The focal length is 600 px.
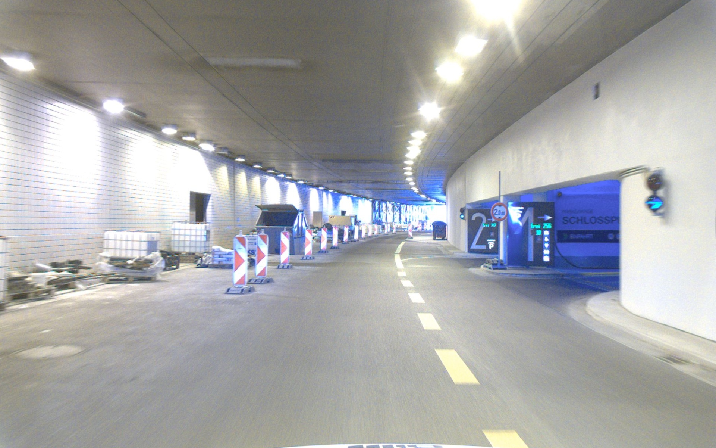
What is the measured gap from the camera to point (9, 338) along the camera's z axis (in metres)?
7.65

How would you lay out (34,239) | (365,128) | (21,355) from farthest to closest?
1. (365,128)
2. (34,239)
3. (21,355)

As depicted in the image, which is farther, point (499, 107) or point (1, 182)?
point (499, 107)

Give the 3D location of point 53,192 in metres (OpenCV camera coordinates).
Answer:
(-7.22, -0.61, 14.00)

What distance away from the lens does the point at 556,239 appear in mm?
20072

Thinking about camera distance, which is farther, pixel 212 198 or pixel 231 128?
pixel 212 198

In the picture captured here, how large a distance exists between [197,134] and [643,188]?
16.2 meters

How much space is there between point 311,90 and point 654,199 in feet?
26.6

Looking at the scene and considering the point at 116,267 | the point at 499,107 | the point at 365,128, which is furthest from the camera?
the point at 365,128

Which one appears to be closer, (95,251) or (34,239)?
(34,239)

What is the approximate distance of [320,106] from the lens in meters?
16.1

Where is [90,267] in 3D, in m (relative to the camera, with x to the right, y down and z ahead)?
(-6.31, 1.03, 13.93)

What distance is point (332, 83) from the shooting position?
13.5 m

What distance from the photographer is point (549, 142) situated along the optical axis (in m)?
14.7

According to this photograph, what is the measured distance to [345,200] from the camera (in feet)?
229

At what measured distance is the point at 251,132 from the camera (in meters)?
21.0

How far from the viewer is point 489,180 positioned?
2285 cm

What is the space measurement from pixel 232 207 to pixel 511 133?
16.1 meters

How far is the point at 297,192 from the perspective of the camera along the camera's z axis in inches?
1857

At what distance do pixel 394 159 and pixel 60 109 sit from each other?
58.7ft

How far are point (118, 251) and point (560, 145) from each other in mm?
11391

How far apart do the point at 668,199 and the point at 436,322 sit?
3863 mm

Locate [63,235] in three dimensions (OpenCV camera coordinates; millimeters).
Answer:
(-7107, 337, 14267)
